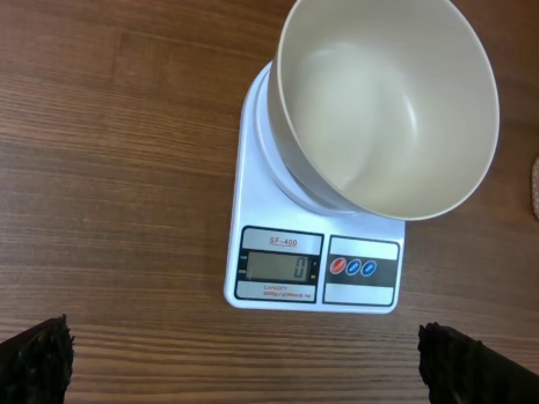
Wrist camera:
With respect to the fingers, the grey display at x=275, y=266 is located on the right.
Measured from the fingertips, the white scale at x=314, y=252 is eight inches away.
